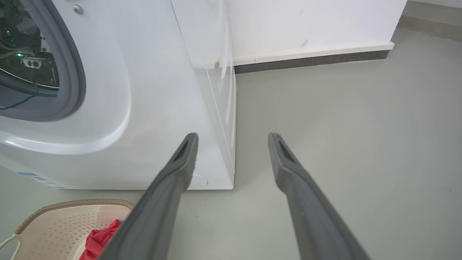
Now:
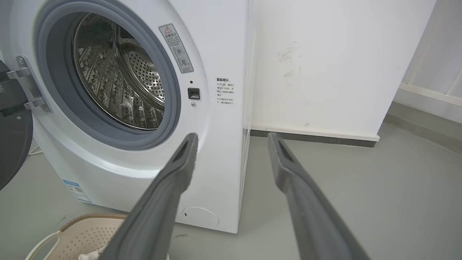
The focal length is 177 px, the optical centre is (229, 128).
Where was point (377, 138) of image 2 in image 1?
[391, 46]
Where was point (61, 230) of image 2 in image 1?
[17, 232]
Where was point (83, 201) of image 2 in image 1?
[55, 188]
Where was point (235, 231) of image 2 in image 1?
[230, 187]
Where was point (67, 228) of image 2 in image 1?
[25, 228]
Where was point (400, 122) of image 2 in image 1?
[415, 24]
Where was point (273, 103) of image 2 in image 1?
[257, 22]
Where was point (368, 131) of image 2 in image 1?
[379, 39]
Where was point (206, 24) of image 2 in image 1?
out of view
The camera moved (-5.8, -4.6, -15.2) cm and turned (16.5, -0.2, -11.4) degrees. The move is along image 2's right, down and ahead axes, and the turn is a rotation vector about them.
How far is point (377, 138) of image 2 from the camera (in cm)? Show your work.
Match in image 1: (391, 46)
Lens distortion: too large to triangulate
Estimated depth ≈ 91.9 cm
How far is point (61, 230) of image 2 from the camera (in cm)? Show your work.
Match in image 1: (17, 232)
Lens distortion: too large to triangulate
Estimated depth ≈ 42.8 cm
